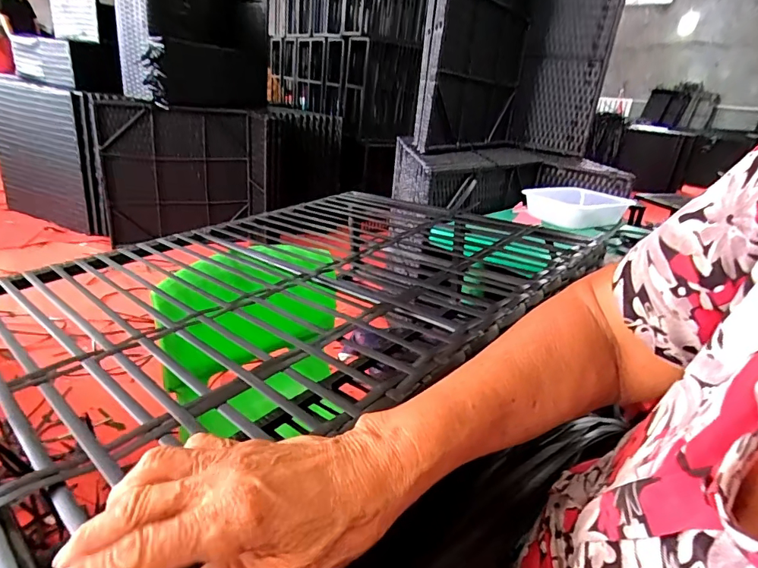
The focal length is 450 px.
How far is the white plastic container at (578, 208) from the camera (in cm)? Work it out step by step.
Opposite edges: (526, 203), (634, 203)
True size: about 31.0 cm
Apparent size = 634 - 526 = 108 px
Depth = focal length * true size / apparent size = 450 * 31.0 / 108 = 129.2 cm
